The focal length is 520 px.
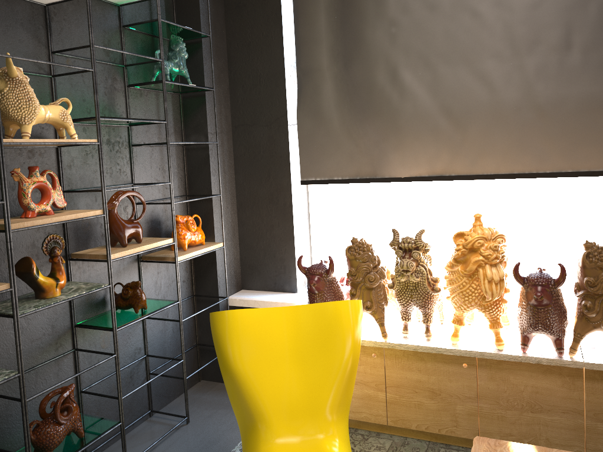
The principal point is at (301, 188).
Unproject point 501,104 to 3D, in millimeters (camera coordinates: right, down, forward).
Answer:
(1123, -471, 2925)

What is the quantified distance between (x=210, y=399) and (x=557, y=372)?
202 cm

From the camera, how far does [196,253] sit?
3107 millimetres

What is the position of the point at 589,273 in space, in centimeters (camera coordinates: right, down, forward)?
(123, 36, 223)

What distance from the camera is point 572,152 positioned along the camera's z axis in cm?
281

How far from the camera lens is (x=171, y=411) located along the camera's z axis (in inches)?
124

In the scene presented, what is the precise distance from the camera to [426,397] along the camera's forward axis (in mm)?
2619

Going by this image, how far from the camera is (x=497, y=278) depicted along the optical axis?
7.68 feet

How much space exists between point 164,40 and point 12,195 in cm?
144

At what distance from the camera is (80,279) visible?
8.65 ft

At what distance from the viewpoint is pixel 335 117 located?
3.32 meters

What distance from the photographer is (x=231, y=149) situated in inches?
144

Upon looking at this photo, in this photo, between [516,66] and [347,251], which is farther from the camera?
[516,66]

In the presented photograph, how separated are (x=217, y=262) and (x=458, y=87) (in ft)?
6.13

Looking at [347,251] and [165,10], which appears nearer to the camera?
[347,251]

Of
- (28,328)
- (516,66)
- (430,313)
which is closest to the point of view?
(28,328)

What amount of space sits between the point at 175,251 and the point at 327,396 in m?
1.26

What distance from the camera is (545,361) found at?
7.68 feet

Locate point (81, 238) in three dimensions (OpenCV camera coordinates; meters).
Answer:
(-1.12, 0.26, 2.65)

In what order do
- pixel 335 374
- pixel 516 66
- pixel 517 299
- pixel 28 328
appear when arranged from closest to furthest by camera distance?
pixel 335 374
pixel 28 328
pixel 516 66
pixel 517 299

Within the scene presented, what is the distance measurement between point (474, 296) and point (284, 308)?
2.97ft

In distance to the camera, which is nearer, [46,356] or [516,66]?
[46,356]

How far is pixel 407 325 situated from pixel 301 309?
2.55 ft
